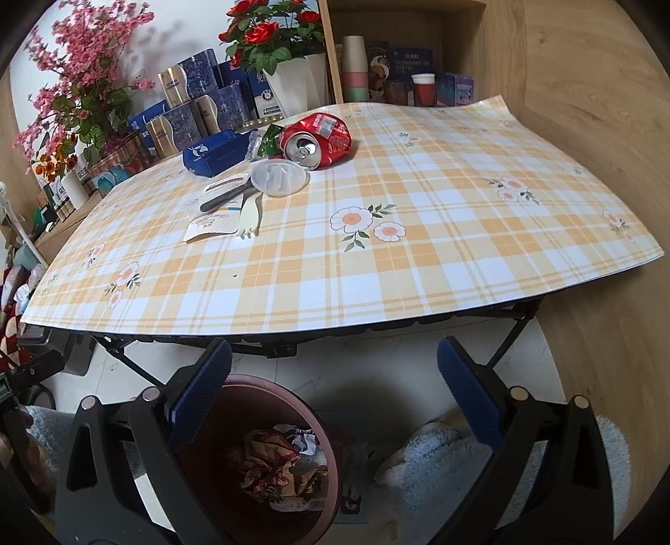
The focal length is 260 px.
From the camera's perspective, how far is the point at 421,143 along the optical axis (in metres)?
0.35

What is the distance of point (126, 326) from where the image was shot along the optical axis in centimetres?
17.9

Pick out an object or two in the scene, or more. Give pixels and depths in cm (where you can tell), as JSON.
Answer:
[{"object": "green foil wrapper", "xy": [268, 141], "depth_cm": 34.1}, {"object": "orange plaid cloth", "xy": [419, 268], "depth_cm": 18.2}, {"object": "flat white printed packet", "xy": [211, 221], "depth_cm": 25.0}, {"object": "crushed red drink can", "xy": [320, 141], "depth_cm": 29.0}, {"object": "blue carton", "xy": [216, 157], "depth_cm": 36.3}, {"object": "clear round plastic lid", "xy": [278, 177]}]

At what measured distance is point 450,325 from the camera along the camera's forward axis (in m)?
0.66

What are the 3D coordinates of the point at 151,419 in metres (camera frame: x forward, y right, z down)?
(0.052, -0.055, 0.045)

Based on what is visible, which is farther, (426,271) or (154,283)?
(154,283)

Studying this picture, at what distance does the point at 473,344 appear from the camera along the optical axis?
1.991 ft

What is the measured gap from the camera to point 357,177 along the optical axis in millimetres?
291

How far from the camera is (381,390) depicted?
576mm

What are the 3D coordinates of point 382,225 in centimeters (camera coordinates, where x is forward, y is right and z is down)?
(22.2, 4.1, -3.8)

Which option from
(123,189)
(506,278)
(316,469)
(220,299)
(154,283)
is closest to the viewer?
(506,278)

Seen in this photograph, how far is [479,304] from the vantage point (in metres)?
0.15

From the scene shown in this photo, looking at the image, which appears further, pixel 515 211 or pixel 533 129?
pixel 533 129

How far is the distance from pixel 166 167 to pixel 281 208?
1.622ft

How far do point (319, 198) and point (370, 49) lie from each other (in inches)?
26.65

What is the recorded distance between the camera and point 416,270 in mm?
181

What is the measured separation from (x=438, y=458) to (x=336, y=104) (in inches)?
27.69

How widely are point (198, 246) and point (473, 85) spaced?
2.689 ft
